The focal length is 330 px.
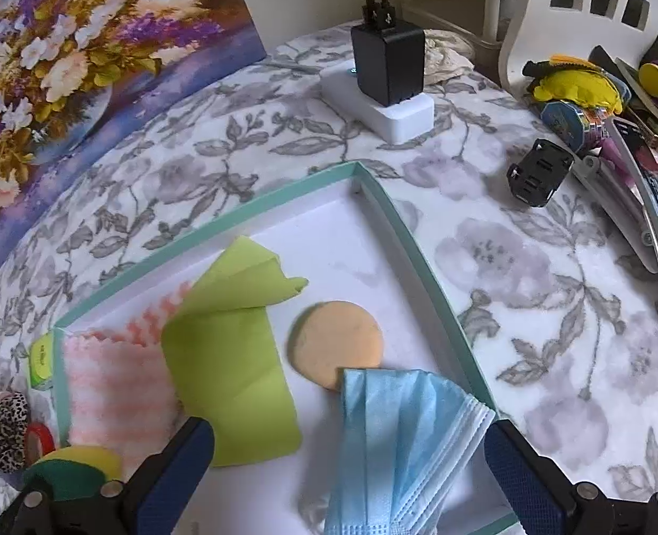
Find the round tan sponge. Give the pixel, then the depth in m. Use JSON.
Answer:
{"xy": [335, 344], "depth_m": 0.167}

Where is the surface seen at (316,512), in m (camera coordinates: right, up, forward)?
(-0.009, -0.133, 0.142)

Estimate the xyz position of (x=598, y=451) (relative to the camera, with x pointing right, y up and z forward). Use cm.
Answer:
(16.4, -10.2, 12.2)

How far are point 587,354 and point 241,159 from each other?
311 millimetres

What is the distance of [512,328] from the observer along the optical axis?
0.558 feet

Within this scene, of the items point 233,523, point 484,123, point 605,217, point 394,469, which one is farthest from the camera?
point 484,123

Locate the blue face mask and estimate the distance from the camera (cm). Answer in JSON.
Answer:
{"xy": [404, 449], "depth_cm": 12.8}

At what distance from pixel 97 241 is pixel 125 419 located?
0.21 metres

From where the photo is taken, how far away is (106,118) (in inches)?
13.26

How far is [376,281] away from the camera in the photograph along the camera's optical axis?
0.649ft

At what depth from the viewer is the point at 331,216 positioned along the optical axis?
0.744 ft

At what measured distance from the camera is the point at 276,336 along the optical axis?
19.3 centimetres

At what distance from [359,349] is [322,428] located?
1.97 inches

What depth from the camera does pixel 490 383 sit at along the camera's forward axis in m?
0.16

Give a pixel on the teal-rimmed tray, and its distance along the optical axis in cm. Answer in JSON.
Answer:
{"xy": [396, 216], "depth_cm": 18.6}

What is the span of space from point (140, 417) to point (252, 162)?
0.22 metres

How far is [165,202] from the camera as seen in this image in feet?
0.91

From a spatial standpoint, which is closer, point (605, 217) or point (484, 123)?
point (605, 217)

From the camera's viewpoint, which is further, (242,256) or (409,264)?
(242,256)

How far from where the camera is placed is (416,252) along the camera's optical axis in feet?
0.57
